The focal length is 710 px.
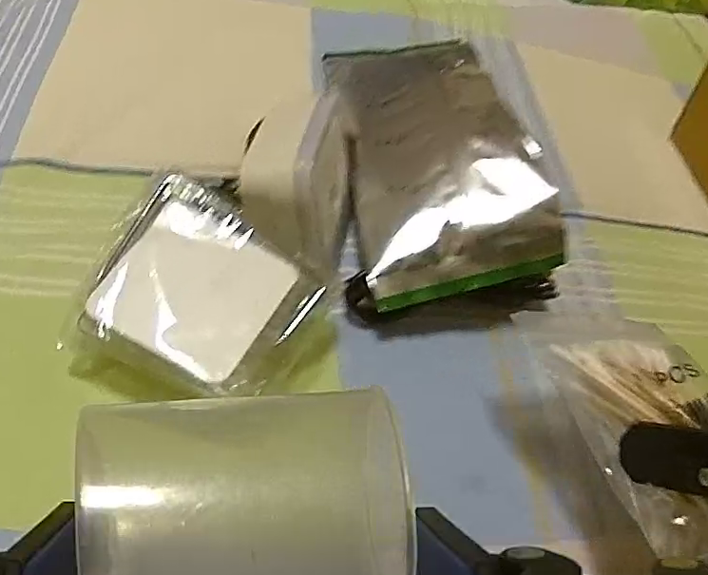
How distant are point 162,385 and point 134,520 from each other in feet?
0.38

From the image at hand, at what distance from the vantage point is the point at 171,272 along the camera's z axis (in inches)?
9.14

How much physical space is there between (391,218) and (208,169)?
0.09 metres

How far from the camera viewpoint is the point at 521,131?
0.29 meters

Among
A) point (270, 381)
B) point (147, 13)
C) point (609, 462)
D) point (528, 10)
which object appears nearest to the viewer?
point (609, 462)

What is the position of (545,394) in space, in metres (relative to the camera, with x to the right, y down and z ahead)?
(0.080, 0.043, 0.285)

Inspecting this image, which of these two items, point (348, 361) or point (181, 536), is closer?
point (181, 536)

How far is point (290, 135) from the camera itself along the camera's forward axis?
0.847 feet

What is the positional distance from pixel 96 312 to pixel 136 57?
204 mm

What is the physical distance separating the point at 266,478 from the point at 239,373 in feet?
0.28

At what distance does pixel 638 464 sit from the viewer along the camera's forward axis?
0.20 m

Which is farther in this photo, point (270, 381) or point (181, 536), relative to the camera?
point (270, 381)

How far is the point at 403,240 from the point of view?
276 millimetres

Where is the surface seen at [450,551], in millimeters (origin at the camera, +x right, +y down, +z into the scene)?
(18, 46, 120)

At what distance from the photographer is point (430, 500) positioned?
0.24 meters

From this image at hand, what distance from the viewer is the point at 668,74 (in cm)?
52.8

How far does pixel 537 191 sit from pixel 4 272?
0.706 feet

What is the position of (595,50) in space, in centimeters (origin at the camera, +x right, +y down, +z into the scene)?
(19.2, -18.5, 51.2)

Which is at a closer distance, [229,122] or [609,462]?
[609,462]

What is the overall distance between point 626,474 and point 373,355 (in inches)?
4.38

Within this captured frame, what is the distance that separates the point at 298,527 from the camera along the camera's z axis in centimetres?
13.5

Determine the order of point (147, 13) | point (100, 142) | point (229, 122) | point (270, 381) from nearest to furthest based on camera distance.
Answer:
point (270, 381) < point (100, 142) < point (229, 122) < point (147, 13)

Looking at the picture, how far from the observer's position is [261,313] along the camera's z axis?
0.767 feet
